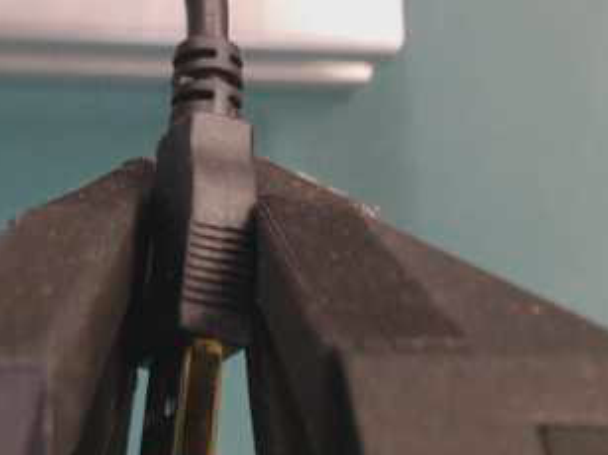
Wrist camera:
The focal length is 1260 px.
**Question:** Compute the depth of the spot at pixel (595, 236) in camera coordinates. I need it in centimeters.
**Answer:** From the lens, the spot at pixel (595, 236) is about 24.6 cm away.

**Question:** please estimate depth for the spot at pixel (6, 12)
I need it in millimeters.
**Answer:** The spot at pixel (6, 12) lies at roughly 197 mm from the camera.

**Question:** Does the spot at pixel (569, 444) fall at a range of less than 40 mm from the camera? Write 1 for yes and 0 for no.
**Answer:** 0

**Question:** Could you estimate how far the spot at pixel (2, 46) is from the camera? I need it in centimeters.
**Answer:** The z-distance from the camera to the spot at pixel (2, 46) is 20.5 cm.

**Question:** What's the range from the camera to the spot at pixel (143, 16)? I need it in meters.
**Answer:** Measured from the camera, the spot at pixel (143, 16) is 0.203 m away.

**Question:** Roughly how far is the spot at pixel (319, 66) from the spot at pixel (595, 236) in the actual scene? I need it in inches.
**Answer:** The straight-line distance between the spot at pixel (319, 66) and the spot at pixel (595, 236) is 2.5 in.

